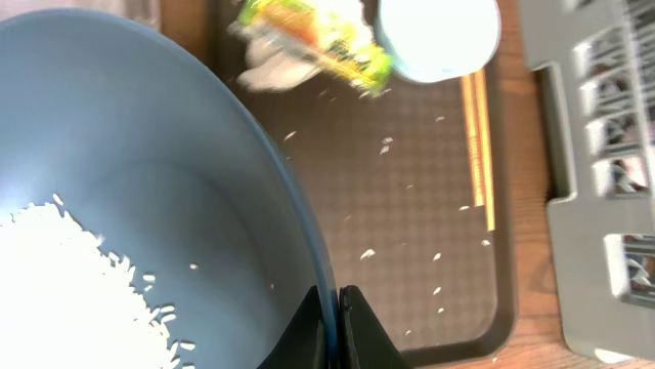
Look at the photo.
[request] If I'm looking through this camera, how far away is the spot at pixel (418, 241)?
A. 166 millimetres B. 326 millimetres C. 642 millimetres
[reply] B
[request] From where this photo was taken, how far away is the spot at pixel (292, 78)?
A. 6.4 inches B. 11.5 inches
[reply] B
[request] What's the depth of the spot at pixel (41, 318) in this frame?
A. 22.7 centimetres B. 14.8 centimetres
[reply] B
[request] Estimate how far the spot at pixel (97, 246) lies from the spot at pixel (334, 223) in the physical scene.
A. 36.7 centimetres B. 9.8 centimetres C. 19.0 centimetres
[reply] C
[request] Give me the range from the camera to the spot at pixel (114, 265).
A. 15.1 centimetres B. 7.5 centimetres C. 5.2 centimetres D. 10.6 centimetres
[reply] A
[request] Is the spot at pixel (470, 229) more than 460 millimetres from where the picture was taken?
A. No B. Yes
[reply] A
